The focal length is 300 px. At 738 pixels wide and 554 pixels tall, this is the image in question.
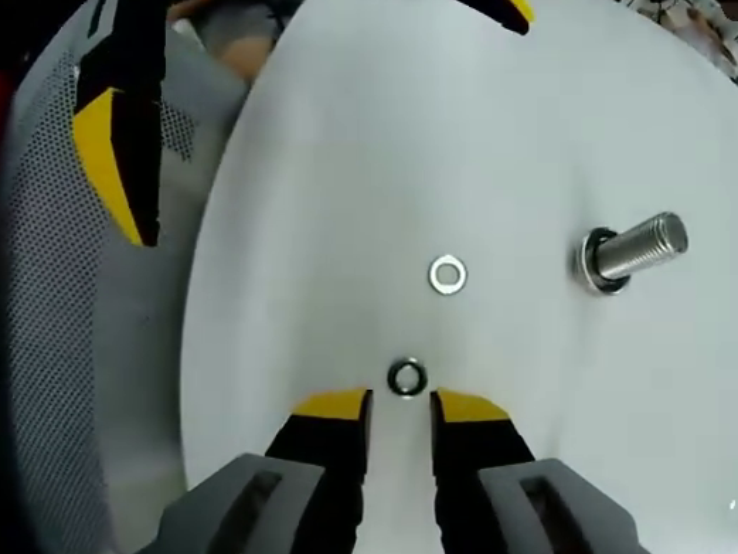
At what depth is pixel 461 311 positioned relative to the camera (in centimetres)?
14.0

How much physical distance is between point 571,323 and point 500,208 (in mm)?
72

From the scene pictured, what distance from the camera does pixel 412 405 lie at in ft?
0.44

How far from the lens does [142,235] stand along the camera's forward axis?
0.219ft

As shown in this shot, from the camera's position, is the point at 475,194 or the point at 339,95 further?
the point at 339,95

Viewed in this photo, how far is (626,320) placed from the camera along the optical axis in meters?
0.12

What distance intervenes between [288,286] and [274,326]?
2.2cm

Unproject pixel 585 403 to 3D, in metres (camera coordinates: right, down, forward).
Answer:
(0.115, 0.071, 0.121)

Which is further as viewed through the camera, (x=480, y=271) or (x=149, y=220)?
(x=480, y=271)

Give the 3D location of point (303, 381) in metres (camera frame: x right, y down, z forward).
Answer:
(-0.033, 0.053, 0.144)

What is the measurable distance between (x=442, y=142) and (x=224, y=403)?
0.640 ft

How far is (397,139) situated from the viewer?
0.524 feet

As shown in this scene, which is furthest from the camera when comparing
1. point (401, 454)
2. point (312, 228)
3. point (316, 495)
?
point (312, 228)

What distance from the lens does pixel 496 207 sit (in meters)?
0.14

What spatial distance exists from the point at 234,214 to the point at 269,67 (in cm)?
13.1

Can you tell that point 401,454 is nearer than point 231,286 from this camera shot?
Yes

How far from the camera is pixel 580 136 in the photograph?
5.70 inches

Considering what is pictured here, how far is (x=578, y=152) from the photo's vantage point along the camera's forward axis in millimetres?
143

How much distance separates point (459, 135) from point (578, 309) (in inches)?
4.69

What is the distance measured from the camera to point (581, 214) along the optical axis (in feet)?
0.45

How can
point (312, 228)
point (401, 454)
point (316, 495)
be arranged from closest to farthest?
point (316, 495) < point (401, 454) < point (312, 228)

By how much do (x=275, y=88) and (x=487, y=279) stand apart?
0.19 meters

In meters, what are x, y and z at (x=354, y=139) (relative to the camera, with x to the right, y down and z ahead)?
(-0.009, -0.080, 0.164)
